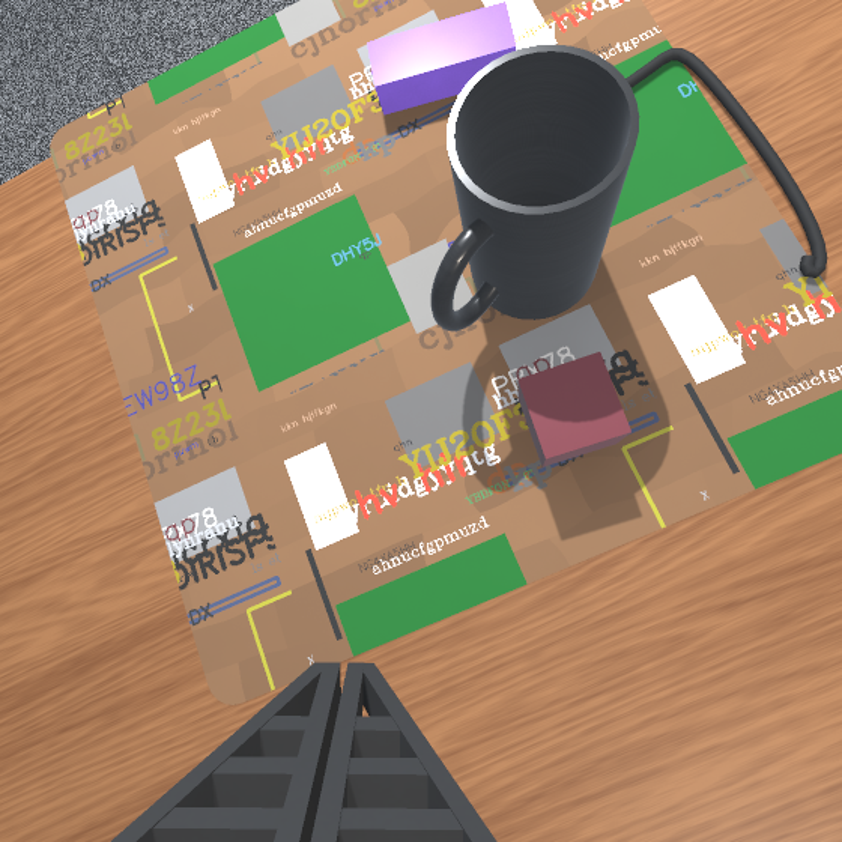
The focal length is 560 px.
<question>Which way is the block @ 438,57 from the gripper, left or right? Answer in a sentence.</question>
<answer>To grasp the block @ 438,57, the jaws have to slide right.</answer>
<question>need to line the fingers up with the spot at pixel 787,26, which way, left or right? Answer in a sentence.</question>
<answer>To reach the spot at pixel 787,26, the hand has to go right.</answer>
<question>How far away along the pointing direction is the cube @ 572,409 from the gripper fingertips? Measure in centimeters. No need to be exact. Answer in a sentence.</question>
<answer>Looking down the gripper's axis, the fingertips are behind the cube @ 572,409 by 18 cm.</answer>
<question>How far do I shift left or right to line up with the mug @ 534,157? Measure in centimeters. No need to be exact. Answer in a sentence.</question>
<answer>With respect to the gripper tips, the lateral displacement of the mug @ 534,157 is 7 cm right.</answer>
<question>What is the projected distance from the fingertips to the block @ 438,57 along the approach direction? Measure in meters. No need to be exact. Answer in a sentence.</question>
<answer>Measured along the approach axis, the fingertips are short of the block @ 438,57 by 0.28 m.</answer>
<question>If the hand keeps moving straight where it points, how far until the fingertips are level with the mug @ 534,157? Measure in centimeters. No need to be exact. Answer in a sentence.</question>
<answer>Counting only the direction the gripper points, the mug @ 534,157 is ahead of the jaw tips by 22 cm.</answer>
